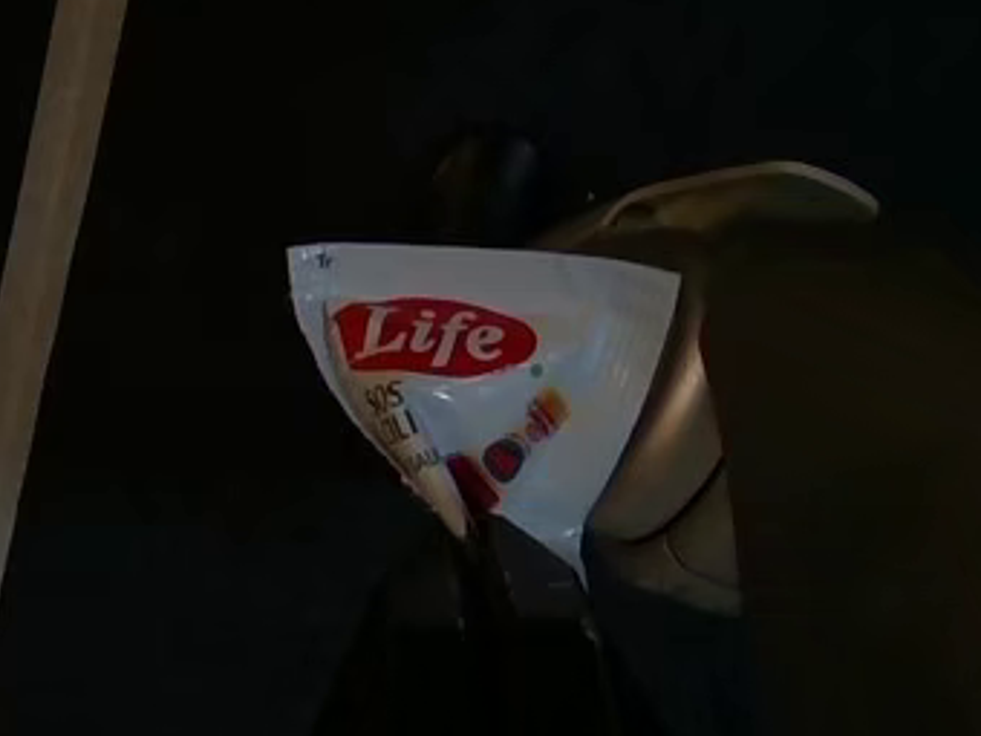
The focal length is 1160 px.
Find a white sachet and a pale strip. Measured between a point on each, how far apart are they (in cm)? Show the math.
White sachet: at (477, 391), depth ≈ 11.3 cm
Pale strip: at (15, 434), depth ≈ 64.8 cm
Offset across the image ≈ 21.9 cm
Depth offset = 64.8 − 11.3 = 53.5 cm
Distance = √(offset across the image² + depth offset²) = √(21.9² + 53.5²) = 57.8 cm
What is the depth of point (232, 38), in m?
0.614
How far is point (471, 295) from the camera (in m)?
0.119
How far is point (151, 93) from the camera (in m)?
0.619
